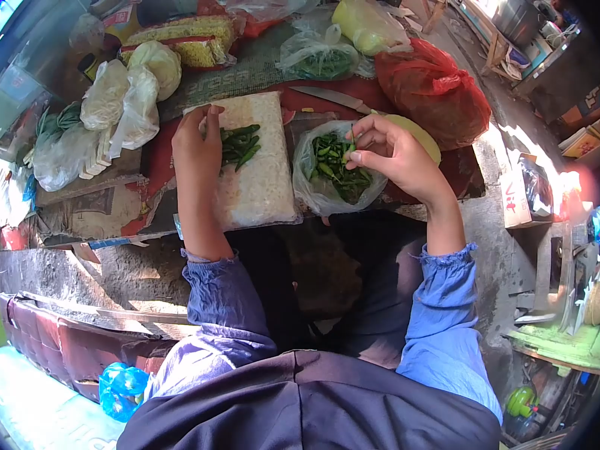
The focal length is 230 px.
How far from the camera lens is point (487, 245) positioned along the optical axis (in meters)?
1.024

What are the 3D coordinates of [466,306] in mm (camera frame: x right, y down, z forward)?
(241, 117, 253)

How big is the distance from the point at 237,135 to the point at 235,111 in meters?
0.051

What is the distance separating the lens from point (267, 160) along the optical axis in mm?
335

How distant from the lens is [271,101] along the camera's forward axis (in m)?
0.347

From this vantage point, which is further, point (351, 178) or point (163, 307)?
point (163, 307)

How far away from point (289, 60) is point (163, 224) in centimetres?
37.1

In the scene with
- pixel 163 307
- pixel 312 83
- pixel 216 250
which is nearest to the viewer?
pixel 216 250

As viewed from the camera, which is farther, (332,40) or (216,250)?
(332,40)

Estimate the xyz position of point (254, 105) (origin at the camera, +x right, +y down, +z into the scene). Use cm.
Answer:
(-7.3, -19.9, 34.3)

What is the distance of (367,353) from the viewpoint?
14.20 inches

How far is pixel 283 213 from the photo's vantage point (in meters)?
0.334

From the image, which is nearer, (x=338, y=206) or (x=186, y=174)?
(x=186, y=174)

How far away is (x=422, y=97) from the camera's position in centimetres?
31.6

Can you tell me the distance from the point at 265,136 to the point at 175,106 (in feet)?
0.706

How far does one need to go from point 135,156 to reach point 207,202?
0.202 m

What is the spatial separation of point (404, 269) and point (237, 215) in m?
0.269

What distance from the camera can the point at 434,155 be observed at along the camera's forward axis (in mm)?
339

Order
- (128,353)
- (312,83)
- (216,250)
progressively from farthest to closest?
(128,353), (312,83), (216,250)

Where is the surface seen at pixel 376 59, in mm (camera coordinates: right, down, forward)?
(167, -345, 374)

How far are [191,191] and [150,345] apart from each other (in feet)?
1.985

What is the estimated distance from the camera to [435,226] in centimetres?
26.2

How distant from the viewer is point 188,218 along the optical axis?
269 mm
